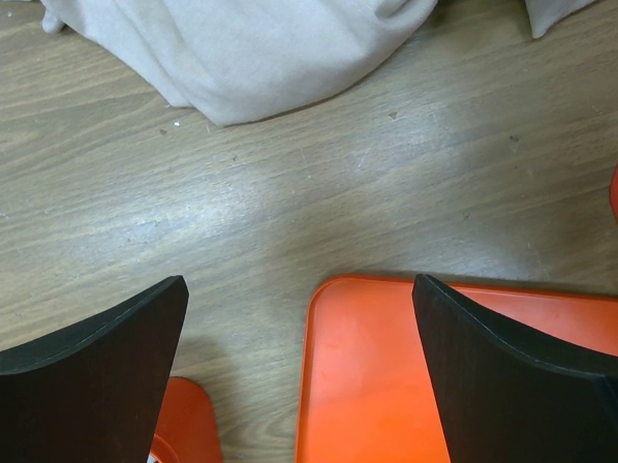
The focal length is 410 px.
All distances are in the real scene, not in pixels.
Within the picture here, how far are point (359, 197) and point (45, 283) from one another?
0.194m

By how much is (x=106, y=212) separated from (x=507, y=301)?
0.770 feet

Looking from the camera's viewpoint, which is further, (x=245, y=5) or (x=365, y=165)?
(x=365, y=165)

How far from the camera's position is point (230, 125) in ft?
0.745

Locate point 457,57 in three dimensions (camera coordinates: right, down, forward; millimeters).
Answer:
(79, -93, 215)

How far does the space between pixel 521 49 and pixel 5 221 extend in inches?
12.19

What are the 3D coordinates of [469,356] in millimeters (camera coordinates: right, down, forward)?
(38, 30, 96)

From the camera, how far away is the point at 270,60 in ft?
0.622

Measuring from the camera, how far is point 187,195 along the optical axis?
233mm

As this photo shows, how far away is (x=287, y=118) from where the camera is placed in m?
0.224

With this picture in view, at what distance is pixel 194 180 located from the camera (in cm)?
23.2

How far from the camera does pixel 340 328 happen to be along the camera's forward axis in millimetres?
233

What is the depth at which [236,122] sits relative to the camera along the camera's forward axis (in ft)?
0.722

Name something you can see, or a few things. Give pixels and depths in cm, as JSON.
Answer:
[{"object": "flat orange tray", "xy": [395, 396], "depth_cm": 23.5}, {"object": "beige cloth", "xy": [270, 45], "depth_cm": 18.8}]

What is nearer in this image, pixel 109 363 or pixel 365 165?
pixel 109 363

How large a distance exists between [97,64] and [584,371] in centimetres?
26.1

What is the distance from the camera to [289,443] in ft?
0.799
